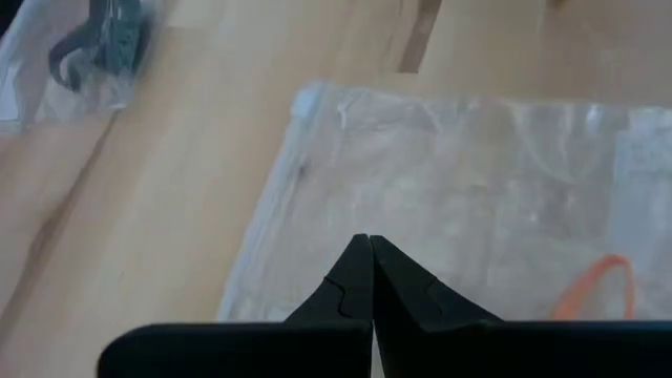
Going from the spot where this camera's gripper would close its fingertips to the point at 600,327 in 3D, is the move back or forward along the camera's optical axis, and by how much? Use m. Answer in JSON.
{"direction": "back", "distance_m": 0.074}

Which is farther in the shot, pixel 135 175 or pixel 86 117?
pixel 86 117

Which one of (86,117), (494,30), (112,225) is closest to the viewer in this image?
(494,30)

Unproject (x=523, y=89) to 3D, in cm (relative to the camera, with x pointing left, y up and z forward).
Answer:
(-7.7, 4.3, 14.0)

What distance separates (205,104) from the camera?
0.625ft

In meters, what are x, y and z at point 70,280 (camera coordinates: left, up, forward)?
(0.141, -0.047, 0.177)

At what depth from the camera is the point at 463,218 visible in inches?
5.14

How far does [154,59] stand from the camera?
217 mm

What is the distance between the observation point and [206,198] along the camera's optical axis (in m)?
0.169

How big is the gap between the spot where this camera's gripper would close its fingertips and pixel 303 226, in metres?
0.047

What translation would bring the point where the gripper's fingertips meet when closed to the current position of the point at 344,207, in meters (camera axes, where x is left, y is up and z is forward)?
(0.008, 0.013, 0.037)

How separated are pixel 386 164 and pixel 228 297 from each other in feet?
0.296

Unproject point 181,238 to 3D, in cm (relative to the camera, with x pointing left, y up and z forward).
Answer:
(7.7, -2.3, 16.5)

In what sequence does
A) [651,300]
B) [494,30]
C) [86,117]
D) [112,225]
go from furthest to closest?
[86,117] → [112,225] → [494,30] → [651,300]

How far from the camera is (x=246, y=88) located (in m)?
0.186

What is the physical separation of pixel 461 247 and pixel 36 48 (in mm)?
340

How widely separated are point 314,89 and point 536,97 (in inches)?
3.92

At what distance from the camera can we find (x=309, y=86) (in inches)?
6.82

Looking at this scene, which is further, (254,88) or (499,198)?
(254,88)

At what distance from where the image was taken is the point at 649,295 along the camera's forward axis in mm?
107

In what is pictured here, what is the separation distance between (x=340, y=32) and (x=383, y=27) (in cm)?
2.3

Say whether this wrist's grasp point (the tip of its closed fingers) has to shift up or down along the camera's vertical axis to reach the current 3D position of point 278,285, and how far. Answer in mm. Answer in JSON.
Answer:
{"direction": "down", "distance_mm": 20}

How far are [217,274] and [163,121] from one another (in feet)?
0.331

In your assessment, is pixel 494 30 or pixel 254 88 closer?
pixel 494 30

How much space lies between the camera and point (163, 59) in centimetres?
21.4

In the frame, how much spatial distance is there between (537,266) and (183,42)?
228 mm

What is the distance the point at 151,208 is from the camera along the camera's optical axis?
177 millimetres
